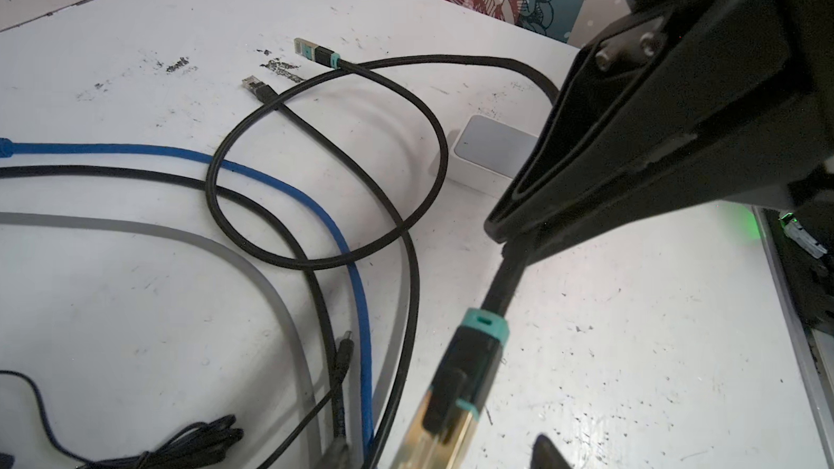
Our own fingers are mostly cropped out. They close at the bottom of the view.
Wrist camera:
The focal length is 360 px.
the switch seen at (487,150) left/right of gripper: Right.
TCP approach distance the switch seen at (487,150): 242 millimeters.
